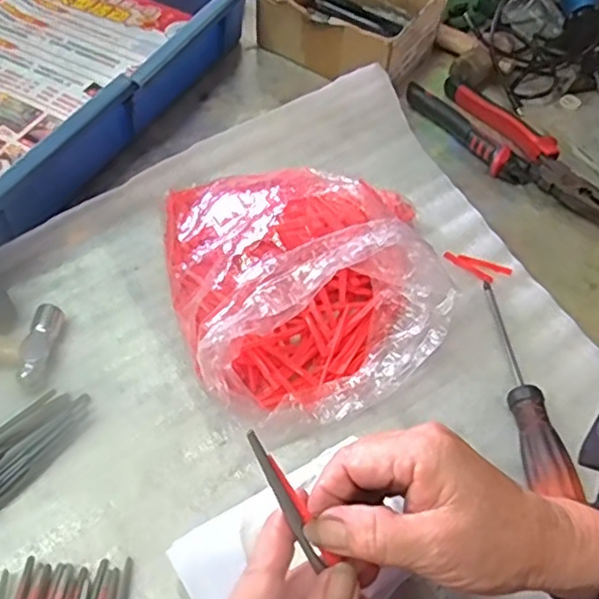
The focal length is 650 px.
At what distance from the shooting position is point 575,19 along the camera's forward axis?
725 millimetres

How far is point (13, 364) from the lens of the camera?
454 mm

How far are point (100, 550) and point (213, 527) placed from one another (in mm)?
84

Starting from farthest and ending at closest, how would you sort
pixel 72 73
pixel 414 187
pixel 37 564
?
1. pixel 72 73
2. pixel 414 187
3. pixel 37 564

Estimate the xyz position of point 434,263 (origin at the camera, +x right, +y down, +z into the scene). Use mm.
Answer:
(87, -23, 423)

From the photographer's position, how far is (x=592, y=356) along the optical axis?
491 mm

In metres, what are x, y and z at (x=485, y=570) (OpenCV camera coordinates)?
(0.073, 0.107, 0.257)

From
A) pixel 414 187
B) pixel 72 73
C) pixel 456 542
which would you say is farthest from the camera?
pixel 72 73

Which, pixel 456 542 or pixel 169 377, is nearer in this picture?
pixel 456 542

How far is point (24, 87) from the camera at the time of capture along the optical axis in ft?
2.070

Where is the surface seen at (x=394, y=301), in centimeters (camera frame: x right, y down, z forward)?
(6.5, 0.1, 44.8)

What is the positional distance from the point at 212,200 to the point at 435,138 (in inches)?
10.09

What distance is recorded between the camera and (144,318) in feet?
1.609

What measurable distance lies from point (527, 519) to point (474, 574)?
3.2 centimetres

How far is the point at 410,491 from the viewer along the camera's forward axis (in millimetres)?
268

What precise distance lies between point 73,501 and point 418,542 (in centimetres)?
24.4

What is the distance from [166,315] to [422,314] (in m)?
0.191

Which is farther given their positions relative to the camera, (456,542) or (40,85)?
(40,85)

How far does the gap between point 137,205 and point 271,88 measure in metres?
0.212

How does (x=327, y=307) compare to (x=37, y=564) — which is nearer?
(x=37, y=564)

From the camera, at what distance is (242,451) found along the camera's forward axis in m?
0.427

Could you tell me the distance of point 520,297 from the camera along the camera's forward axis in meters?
0.516

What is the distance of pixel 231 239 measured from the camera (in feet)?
1.439
